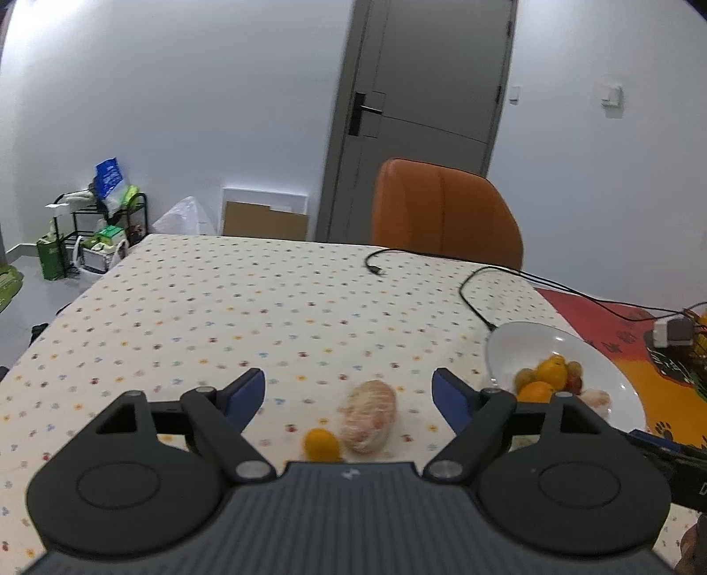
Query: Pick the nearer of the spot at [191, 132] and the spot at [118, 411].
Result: spot at [118, 411]
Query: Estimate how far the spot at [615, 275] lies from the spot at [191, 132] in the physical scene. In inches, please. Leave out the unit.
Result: 77.8
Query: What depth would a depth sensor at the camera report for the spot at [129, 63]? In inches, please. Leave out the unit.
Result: 45.4
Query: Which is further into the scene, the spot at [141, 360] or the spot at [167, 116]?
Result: spot at [167, 116]
